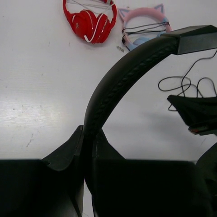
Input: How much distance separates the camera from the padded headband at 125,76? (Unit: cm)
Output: Maybe 9.5cm.
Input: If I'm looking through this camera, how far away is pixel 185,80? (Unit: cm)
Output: The camera is 67.9cm from pixel 185,80.
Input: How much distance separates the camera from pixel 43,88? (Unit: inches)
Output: 20.8in from the camera.
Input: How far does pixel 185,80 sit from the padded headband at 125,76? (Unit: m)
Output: They're about 0.654m apart.
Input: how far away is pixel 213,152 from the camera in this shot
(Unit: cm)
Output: Estimated at 17.3cm.
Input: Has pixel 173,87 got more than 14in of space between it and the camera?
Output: Yes.
